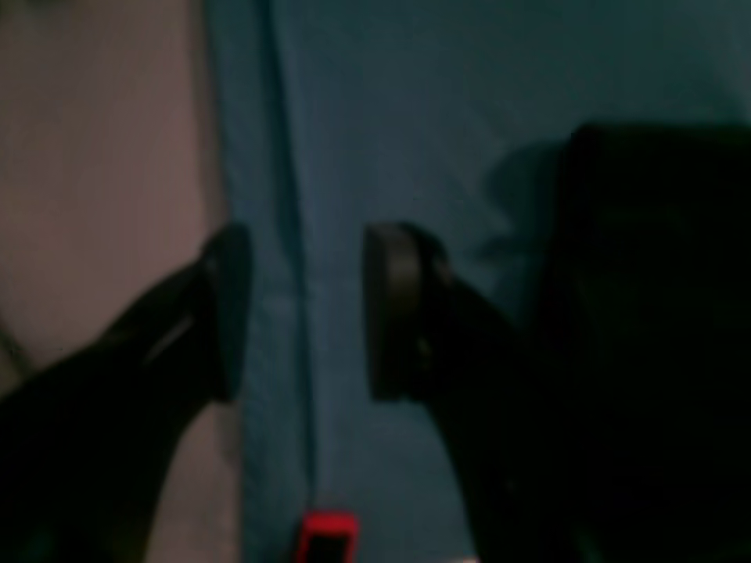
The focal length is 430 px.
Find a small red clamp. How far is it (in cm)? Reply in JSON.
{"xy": [327, 536], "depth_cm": 21.3}
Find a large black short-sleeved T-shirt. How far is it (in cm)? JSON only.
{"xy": [681, 257], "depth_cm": 19.6}
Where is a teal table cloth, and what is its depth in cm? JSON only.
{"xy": [407, 118], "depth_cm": 18.0}
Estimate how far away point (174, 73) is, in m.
0.167
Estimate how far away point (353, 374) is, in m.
0.203
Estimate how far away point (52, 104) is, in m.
0.164
